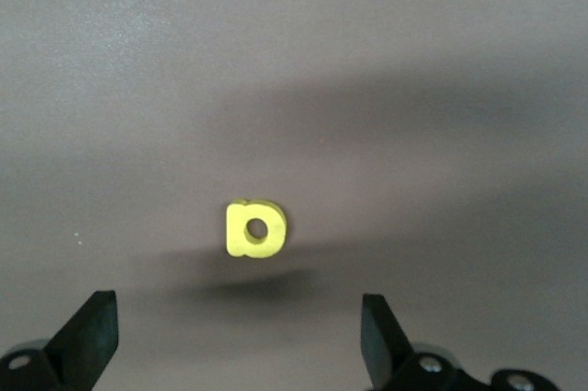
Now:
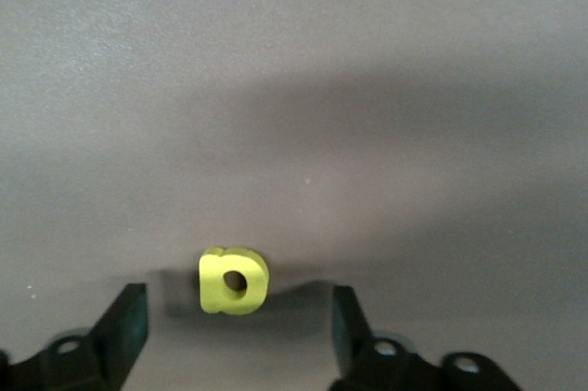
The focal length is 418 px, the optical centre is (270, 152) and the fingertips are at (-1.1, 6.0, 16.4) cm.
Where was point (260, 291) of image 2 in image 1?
[279, 236]
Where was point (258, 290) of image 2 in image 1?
[277, 235]
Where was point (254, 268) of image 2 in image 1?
[274, 216]
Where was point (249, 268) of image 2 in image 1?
[270, 216]
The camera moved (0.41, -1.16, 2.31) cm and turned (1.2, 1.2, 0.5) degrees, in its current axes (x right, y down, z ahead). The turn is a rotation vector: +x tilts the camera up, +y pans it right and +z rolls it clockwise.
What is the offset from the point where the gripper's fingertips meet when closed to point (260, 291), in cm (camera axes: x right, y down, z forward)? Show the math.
In image 1: (279, 236)
Lens distortion: small
Corrected for the turn = (279, 236) rotated by (-1.2, -1.2, -0.5) degrees = (271, 245)
Disparity in y = 245 − 291 = -46 px
Pixels from centre = 245 − 152 = 93 px
Depth = (focal length × move down − pixels from centre × move ahead) ÷ disparity = (418 × (-1.16) − 93 × 2.31) ÷ (-46) = (-484.88 − 214.83) ÷ (-46) = -699.71 ÷ (-46) = 15.2 cm
Right of the camera = (x − centre x) × depth ÷ focal length = (260 − 270) × 15.2 ÷ 418 = -0.4 cm
Down from the camera = (y − centre y) × depth ÷ focal length = (291 − 152) × 15.2 ÷ 418 = 5.1 cm
Offset = (right, down, depth) − fingertips = (-0.4, 5.1, 15.2) − (-1.1, 6.0, 16.4) = (0.7, -0.9, -1.2) cm
Would closing now pinch that exact spot? yes
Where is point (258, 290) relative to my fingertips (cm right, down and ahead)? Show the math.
In image 1: (277, 235)
Lens distortion: small
Corrected for the turn = (277, 235) rotated by (-1.2, -1.2, -0.5) degrees = (269, 244)
Disparity in y = 244 − 290 = -46 px
Pixels from centre = 244 − 152 = 92 px
Depth = (focal length × move down − pixels from centre × move ahead) ÷ disparity = (418 × (-1.16) − 92 × 2.31) ÷ (-46) = (-484.88 − 212.52) ÷ (-46) = -697.4 ÷ (-46) = 15.2 cm
Right of the camera = (x − centre x) × depth ÷ focal length = (258 − 270) × 15.2 ÷ 418 = -0.4 cm
Down from the camera = (y − centre y) × depth ÷ focal length = (290 − 152) × 15.2 ÷ 418 = 5.0 cm
Offset = (right, down, depth) − fingertips = (-0.4, 5.0, 15.2) − (-1.1, 6.0, 16.4) = (0.7, -1.0, -1.2) cm
Would closing now pinch that exact spot? maybe
